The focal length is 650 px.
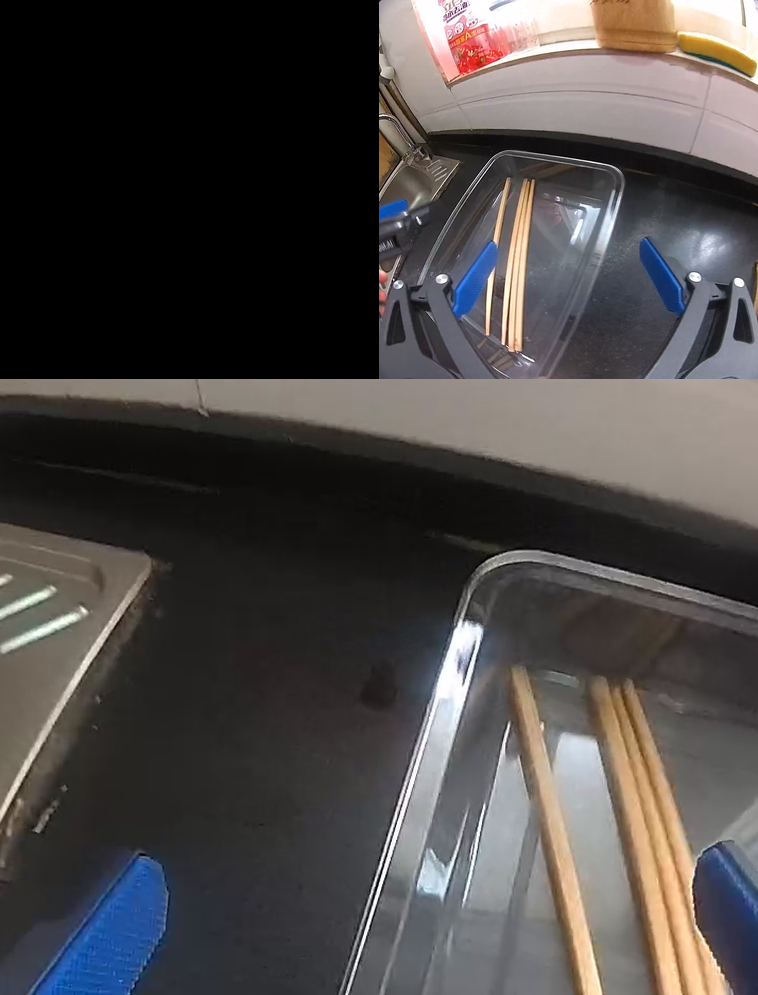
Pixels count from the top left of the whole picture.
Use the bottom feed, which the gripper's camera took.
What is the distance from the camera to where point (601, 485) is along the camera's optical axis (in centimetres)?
26.8

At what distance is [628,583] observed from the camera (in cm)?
23.1

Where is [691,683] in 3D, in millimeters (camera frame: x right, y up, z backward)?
(126, 1, -244)

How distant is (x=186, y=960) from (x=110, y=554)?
189 millimetres

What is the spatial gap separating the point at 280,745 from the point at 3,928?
0.431 feet

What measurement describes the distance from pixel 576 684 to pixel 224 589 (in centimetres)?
15.9

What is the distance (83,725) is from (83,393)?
0.195 metres

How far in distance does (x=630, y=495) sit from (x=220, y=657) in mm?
192

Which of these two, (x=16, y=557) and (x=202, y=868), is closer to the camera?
(x=202, y=868)

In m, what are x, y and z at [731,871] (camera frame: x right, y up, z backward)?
(0.057, -0.031, -0.093)

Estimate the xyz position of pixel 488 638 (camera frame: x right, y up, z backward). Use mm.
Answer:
(38, 17, -226)

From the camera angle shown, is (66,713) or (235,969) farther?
(66,713)

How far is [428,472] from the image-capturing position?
279mm

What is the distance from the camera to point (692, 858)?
0.700ft

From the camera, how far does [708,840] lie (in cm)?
21.7

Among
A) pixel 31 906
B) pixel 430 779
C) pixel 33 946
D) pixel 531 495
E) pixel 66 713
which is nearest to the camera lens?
pixel 33 946

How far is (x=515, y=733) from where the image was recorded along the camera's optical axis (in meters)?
0.242

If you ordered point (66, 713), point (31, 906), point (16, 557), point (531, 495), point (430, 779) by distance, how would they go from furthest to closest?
point (16, 557) → point (531, 495) → point (66, 713) → point (31, 906) → point (430, 779)

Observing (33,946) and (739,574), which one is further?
(739,574)

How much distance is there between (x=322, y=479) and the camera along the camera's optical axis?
0.300 m

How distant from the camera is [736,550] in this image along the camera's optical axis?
253 mm

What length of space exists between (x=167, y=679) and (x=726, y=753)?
23.1 cm

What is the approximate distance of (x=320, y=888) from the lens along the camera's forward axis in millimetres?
217
